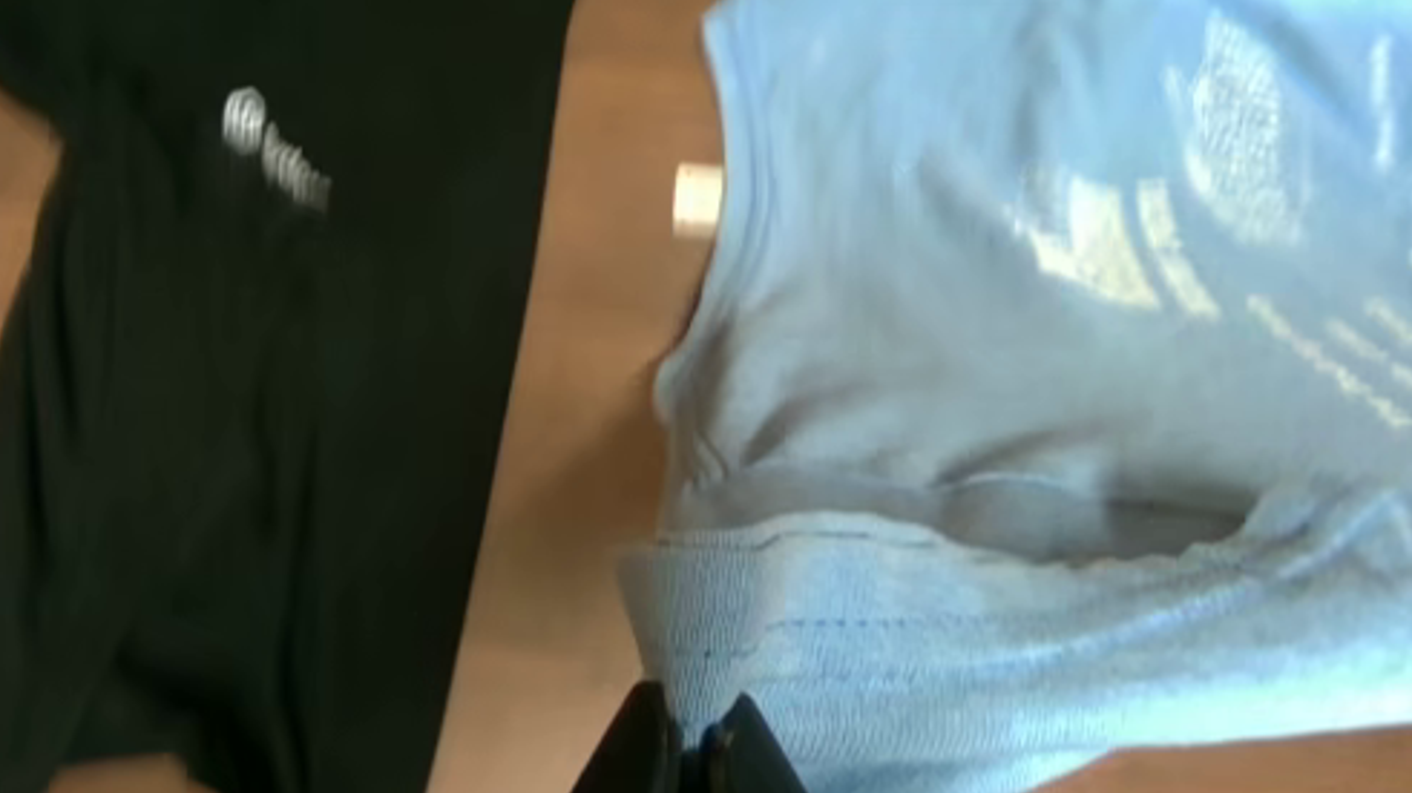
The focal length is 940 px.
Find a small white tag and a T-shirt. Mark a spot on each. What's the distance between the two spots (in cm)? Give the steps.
Small white tag: at (697, 176), depth ≈ 44.2 cm
T-shirt: at (1137, 395), depth ≈ 41.7 cm
Gap across the image ≈ 22.2 cm
Depth gap = 44.2 − 41.7 = 2.5 cm
Straight-line distance = √(gap across the image² + depth gap²) = √(22.2² + 2.5²) = 22.3 cm
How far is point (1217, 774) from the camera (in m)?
0.44
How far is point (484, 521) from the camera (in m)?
0.44
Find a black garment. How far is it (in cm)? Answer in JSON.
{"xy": [191, 599], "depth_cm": 42.9}
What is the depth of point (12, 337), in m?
0.43
